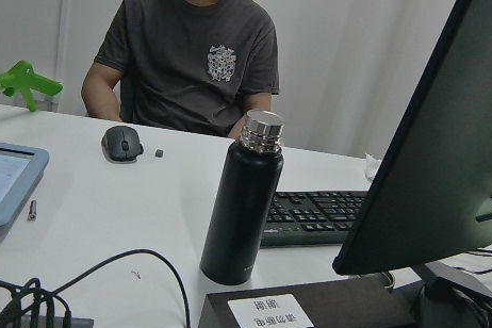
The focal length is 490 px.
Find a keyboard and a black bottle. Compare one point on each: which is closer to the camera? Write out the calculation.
Keyboard: at (302, 218), depth ≈ 80.5 cm
Black bottle: at (253, 165), depth ≈ 57.6 cm
Comparison: 57.6 < 80.5
Answer: black bottle
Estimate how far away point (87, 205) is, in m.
0.73
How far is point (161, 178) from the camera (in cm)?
86.0
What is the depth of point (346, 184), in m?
1.01
